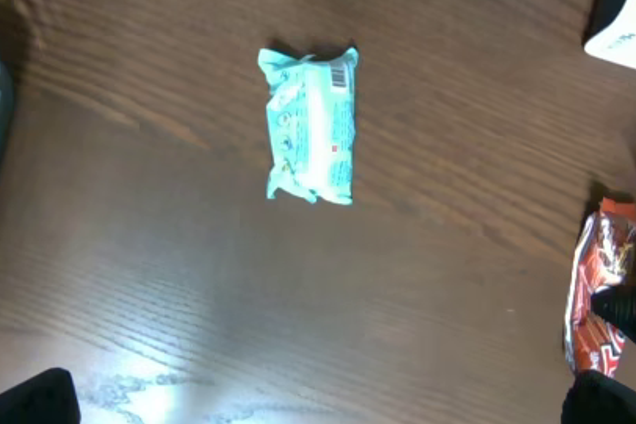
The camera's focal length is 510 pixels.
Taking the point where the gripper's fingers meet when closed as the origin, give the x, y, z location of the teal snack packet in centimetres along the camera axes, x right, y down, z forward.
(-0.2, -13.3, 28.9)
